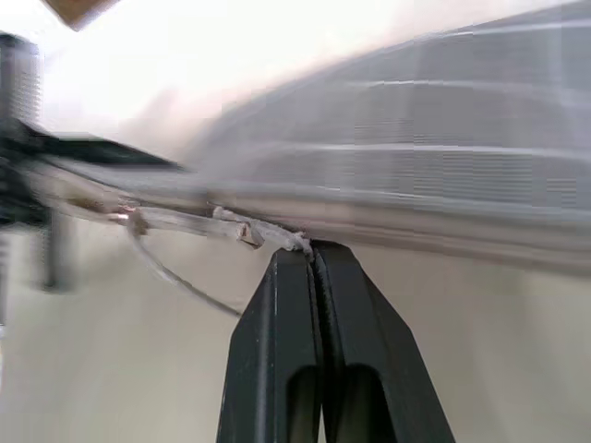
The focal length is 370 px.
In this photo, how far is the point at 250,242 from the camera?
0.299 ft

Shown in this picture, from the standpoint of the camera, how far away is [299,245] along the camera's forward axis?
0.267 ft

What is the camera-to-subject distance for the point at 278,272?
71 mm

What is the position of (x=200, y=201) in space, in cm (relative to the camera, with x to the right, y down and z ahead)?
(-2.4, -0.5, 9.7)

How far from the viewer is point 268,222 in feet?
0.284

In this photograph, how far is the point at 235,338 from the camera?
0.213 feet

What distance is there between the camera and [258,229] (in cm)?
8.6

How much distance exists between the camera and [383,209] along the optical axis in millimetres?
81

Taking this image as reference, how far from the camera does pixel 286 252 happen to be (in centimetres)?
8.0

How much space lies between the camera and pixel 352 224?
3.27 inches

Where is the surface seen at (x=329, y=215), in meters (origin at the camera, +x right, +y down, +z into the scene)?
(0.009, -0.001, 0.085)
